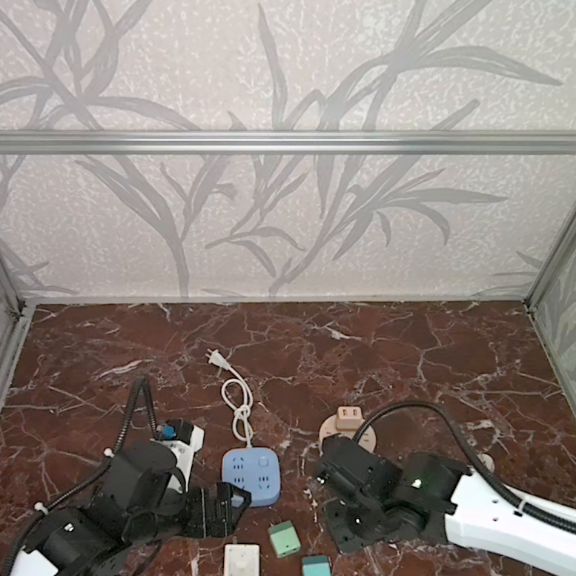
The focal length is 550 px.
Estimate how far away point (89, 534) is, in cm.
55.7
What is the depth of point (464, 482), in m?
0.54
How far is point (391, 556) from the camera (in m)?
0.88
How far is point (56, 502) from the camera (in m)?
0.59
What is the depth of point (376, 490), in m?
0.60
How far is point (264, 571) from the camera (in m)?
0.86
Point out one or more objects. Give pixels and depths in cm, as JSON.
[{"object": "teal plug adapter", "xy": [318, 571], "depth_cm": 83.9}, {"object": "white power strip cable", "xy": [237, 394], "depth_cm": 108.1}, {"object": "white plug adapter", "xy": [242, 565], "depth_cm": 83.9}]
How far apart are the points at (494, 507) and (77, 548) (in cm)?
40.4
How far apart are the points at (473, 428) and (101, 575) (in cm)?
75.1
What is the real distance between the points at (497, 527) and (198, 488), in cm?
33.9
